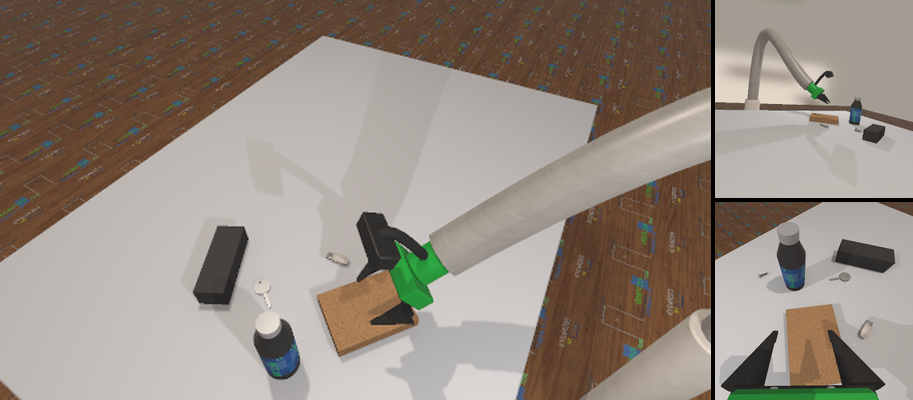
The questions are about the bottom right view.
the bottle located at (791, 256) left/right of gripper	left
the USB stick located at (866, 330) left or right of hand	right
forward distance from the fingertips along the approach axis to the bolt located at (762, 274)	16.6 centimetres
distance from fingertips to the key located at (842, 277)	19.5 centimetres
the block located at (865, 256) separation from fingertips	24.4 centimetres
the bolt located at (762, 274) left or right of hand	left
